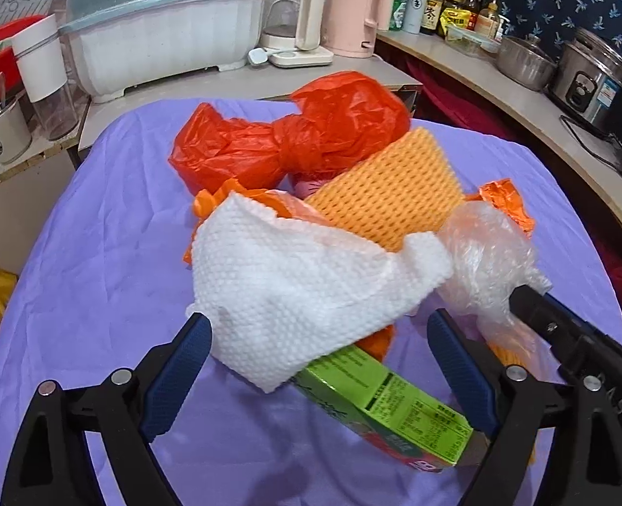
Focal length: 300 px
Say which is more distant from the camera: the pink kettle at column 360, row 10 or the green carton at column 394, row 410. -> The pink kettle.
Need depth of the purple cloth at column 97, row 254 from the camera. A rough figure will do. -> ~205 mm.
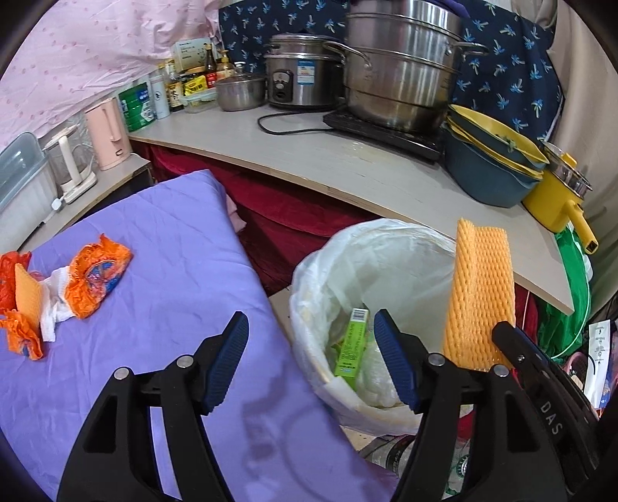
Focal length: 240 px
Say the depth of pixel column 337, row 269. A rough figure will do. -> ~291 mm.
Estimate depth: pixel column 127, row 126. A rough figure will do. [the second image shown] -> ~627 mm.
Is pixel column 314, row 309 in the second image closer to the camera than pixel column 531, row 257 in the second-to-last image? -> No.
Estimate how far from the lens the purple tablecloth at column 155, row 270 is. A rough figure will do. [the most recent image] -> ~278 mm.
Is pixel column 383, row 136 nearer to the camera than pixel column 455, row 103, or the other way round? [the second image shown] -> Pixel column 383, row 136.
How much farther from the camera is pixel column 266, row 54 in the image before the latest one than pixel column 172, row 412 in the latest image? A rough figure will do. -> 453 mm.
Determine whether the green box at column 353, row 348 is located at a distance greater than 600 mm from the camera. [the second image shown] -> No.
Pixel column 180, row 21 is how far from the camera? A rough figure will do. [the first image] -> ~358 mm.
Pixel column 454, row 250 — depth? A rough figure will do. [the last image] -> ~287 mm.
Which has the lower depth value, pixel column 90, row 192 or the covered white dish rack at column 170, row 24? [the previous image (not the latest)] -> Pixel column 90, row 192.
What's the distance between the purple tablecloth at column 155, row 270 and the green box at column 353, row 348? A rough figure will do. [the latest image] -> ~302 mm.
